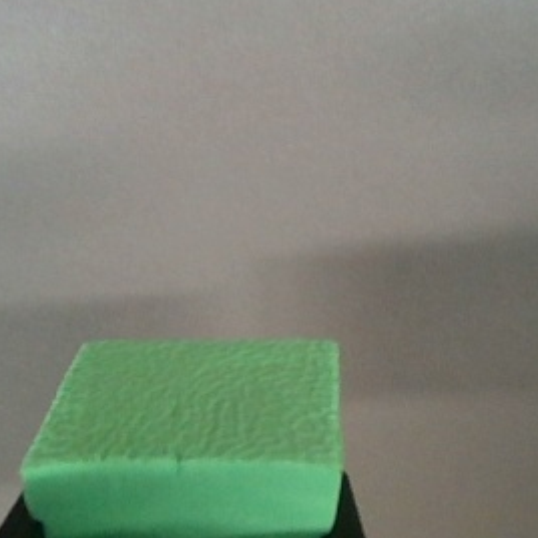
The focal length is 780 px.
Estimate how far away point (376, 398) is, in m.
0.294
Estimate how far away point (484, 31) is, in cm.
25.8
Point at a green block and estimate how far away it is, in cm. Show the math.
Pixel: (185, 460)
Endpoints: (47, 526), (330, 526)
Apparent size = 330 - 47 = 283 px
True size ≈ 4.8 cm
Depth = focal length × true size / apparent size = 780 × 4.8 / 283 = 13.2 cm
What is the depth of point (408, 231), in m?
0.277
